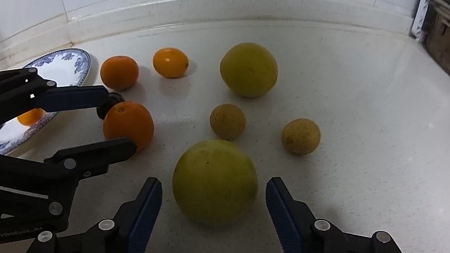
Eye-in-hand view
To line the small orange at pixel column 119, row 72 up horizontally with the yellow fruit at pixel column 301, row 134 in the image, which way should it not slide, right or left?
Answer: left
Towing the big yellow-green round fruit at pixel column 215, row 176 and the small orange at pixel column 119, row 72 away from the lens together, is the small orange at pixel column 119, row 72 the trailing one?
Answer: no
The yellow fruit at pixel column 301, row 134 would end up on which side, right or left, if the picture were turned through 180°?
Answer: left
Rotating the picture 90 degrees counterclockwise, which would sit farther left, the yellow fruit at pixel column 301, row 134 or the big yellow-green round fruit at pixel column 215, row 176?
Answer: the yellow fruit
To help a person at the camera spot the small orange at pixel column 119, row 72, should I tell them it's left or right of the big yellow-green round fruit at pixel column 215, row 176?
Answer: left
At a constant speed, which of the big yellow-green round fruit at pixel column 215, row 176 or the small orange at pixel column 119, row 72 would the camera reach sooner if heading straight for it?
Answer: the big yellow-green round fruit
